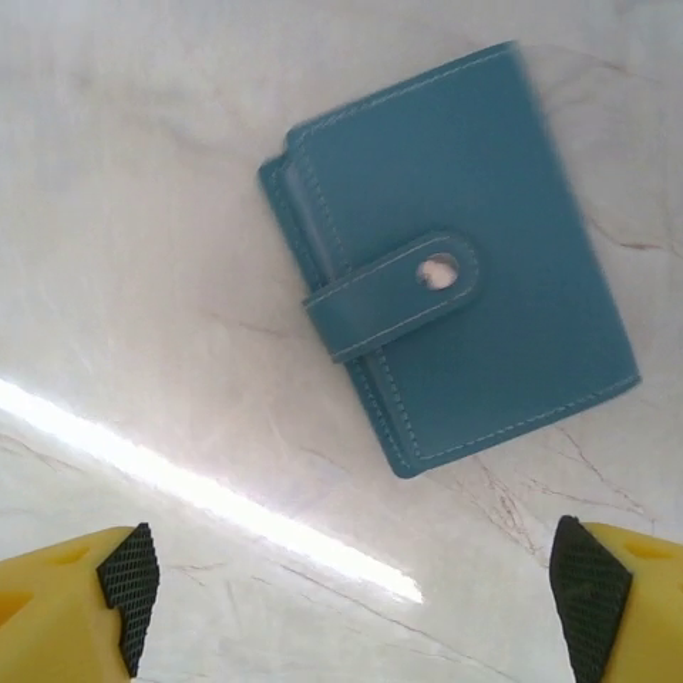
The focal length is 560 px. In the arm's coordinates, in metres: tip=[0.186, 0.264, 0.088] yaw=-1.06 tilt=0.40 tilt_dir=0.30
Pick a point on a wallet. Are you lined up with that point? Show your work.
Wallet: at (424, 205)
Going straight down, the gripper lands at: (330, 438)
Offset right in the image ≈ 0.026 m
Offset up in the image ≈ 0.069 m
Image right, in the arm's axes = (cos(yaw), sin(yaw)) = (cos(-1.06), sin(-1.06)) = (0.489, -0.872)
Image up, in the arm's axes = (-sin(yaw), cos(yaw)) = (0.872, 0.489)
Move = offset right · image right + offset up · image up = 0.026 · (0.489, -0.872) + 0.069 · (0.872, 0.489) = (0.073, 0.011) m
New position = tip + move = (0.186, 0.264) + (0.073, 0.011) = (0.259, 0.275) m
Distance to move = √(0.073² + 0.011²) = 0.074 m
Lined up (within 0.02 m)? 0.074 ≥ 0.02, so no
